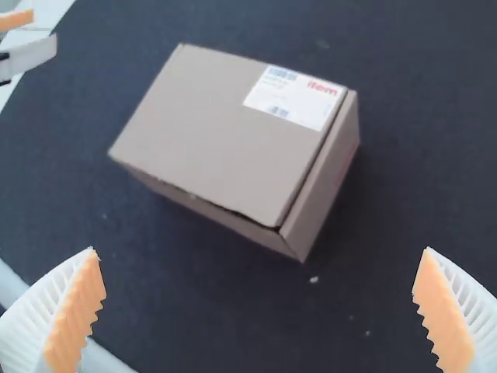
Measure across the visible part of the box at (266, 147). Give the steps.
True size ≈ 19.1 cm
Edges: (148, 91), (340, 183)
Size in the image = sqrt((340 - 148)^2 + (183 - 91)^2) = 213 px
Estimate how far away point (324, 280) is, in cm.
36.3
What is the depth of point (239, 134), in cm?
32.4
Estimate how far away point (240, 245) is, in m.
0.395
